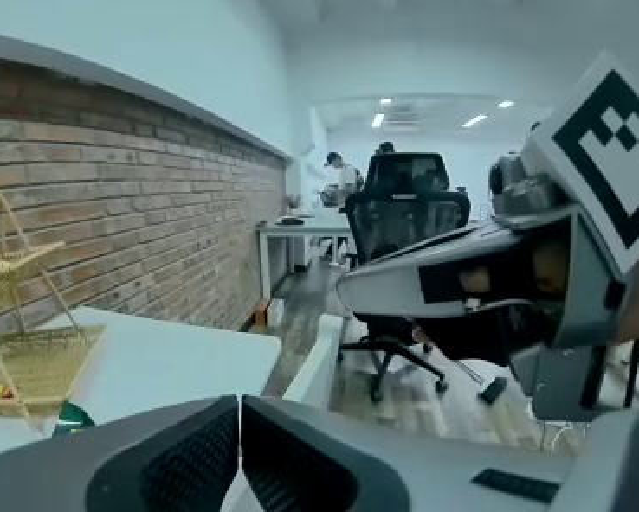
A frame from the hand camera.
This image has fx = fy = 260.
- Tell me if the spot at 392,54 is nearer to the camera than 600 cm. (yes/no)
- yes
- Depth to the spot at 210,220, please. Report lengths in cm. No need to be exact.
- 131 cm
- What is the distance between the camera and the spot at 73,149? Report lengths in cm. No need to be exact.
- 49 cm
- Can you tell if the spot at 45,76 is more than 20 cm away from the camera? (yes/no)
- yes
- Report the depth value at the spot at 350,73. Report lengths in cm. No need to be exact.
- 271 cm
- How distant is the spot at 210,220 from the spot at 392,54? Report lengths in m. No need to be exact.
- 2.80 m
